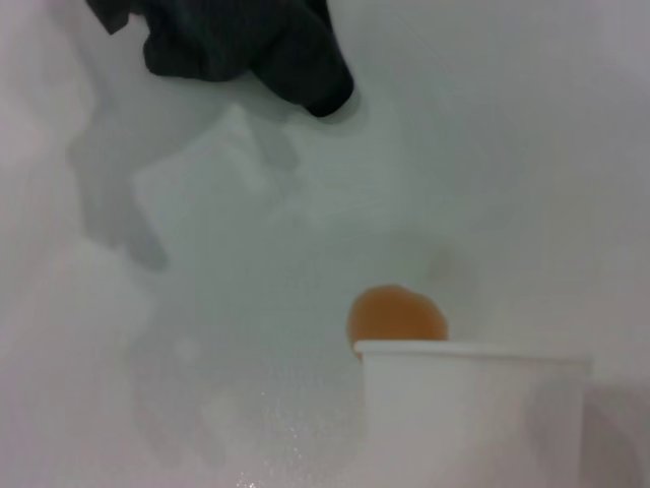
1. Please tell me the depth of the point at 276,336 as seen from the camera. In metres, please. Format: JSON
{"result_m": 0.244}
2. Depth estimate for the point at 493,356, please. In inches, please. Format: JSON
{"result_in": 9.0}
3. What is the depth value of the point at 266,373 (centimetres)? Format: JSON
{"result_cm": 23.9}
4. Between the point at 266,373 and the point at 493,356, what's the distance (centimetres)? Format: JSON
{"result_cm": 8.6}
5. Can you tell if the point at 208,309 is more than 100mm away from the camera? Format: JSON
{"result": true}
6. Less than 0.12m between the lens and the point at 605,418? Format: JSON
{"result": false}
